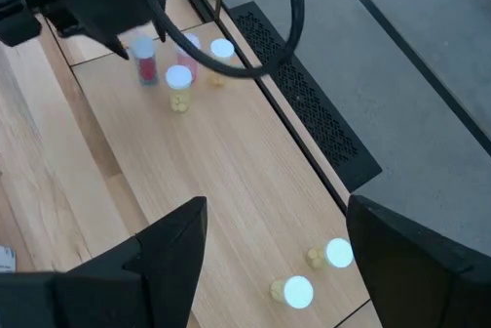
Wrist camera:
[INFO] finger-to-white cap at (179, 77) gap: 25.6 cm
